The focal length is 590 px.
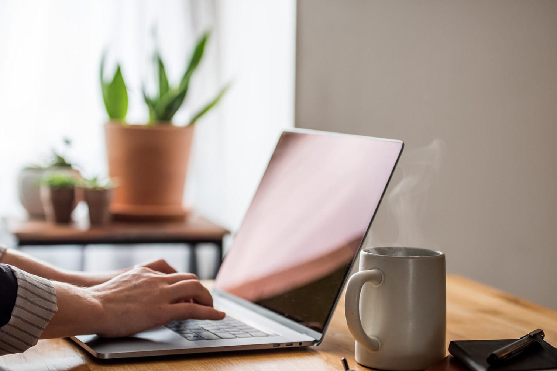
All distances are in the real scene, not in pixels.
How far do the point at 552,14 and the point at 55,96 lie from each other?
1.70 m

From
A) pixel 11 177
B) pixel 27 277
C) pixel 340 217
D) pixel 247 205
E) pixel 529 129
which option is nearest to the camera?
pixel 27 277

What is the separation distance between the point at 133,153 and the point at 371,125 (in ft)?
2.69

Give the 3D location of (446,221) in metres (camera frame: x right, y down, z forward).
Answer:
(0.31, 0.07, 1.08)

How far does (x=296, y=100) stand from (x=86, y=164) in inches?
48.3

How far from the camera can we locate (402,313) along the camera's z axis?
0.56 m

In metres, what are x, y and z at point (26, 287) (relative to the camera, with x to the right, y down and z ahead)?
(-0.25, 0.10, 0.58)

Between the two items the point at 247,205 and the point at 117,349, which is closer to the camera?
the point at 117,349

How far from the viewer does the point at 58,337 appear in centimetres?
62

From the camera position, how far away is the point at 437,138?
102 centimetres

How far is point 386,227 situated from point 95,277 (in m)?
0.40

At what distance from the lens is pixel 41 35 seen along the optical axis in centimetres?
210

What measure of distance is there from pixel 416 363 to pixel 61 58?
1908 millimetres

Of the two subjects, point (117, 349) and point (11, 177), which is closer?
point (117, 349)

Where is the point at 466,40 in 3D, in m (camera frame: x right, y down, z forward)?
(0.32, -0.25, 1.02)

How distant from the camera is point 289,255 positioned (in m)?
0.80

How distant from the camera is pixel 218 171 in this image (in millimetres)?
2225

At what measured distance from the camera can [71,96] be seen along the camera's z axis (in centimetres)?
214

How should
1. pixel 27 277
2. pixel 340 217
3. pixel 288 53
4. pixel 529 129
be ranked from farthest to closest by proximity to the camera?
pixel 288 53 > pixel 529 129 > pixel 340 217 > pixel 27 277

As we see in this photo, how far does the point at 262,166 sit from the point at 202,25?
0.90 metres

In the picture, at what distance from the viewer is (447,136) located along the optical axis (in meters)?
1.03

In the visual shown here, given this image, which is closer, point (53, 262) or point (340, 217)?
point (340, 217)

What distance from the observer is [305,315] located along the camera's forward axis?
71cm
